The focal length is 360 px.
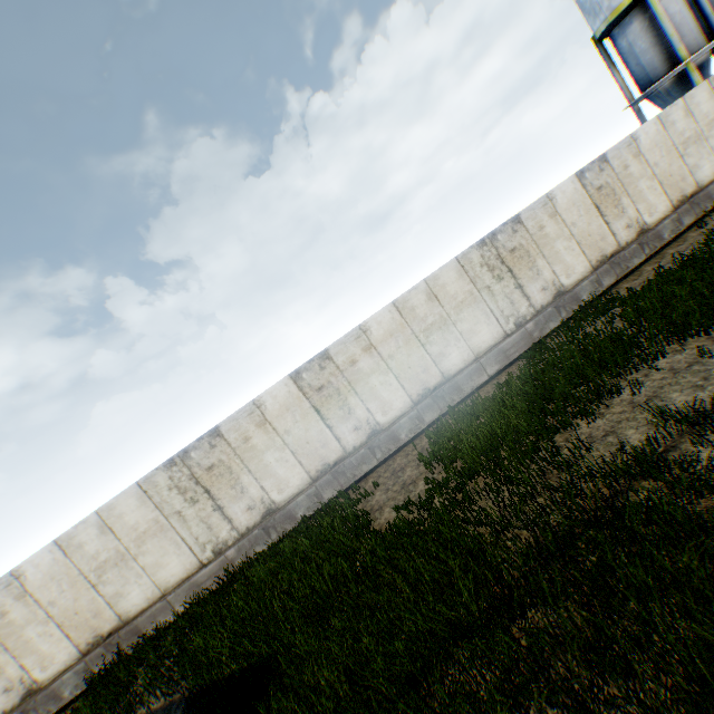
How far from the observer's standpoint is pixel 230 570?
9578mm

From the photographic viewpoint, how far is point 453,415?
34.1 feet

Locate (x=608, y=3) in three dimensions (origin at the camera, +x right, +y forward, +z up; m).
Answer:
(14.01, 19.88, 19.66)

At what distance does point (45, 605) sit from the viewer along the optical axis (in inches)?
363

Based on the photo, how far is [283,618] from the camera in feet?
20.3

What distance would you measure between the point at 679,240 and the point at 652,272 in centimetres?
231

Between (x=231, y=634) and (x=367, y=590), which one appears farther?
(x=231, y=634)

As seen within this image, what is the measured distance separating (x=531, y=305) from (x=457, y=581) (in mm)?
8961

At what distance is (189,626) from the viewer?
8805 millimetres

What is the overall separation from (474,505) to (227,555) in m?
7.28

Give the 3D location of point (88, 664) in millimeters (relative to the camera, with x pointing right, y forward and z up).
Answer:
(-7022, 9344, -8044)

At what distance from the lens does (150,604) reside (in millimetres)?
9594

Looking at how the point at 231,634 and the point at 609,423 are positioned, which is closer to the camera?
the point at 609,423

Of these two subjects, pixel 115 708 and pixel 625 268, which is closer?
pixel 115 708

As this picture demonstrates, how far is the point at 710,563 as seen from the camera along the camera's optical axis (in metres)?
3.33

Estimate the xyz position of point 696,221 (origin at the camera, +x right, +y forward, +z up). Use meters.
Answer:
(10.84, 11.39, 4.32)

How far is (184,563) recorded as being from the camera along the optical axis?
31.9 ft

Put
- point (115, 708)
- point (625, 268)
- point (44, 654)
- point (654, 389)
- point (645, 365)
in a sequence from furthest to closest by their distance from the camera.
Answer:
point (625, 268)
point (44, 654)
point (115, 708)
point (645, 365)
point (654, 389)

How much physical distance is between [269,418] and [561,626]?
795cm

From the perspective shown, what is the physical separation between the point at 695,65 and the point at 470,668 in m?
30.3

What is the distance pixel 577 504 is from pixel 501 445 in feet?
8.91

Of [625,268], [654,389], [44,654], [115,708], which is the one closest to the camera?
[654,389]

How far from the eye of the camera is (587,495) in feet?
14.8
